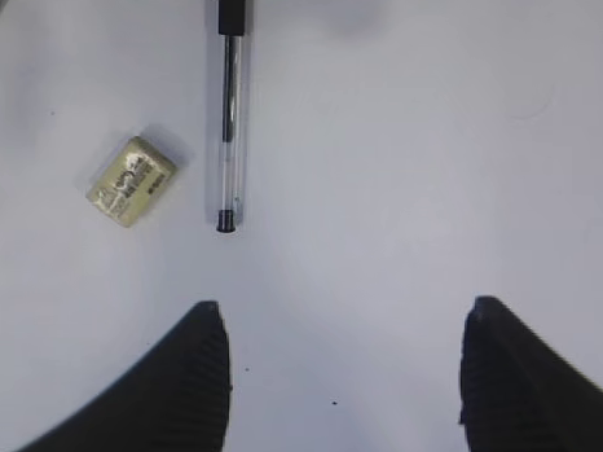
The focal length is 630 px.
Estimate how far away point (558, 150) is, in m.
0.268
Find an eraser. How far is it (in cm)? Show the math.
Pixel: (131, 179)
Edges: (105, 213), (158, 149)
Size in pixels = √((158 - 105)² + (213 - 149)²) = 83 px
Physical size ≈ 3.4 cm
Depth = focal length × physical size / size in pixels = 630 × 3.4 / 83 = 25.8 cm
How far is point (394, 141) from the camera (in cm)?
26.9
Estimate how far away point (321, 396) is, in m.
0.298
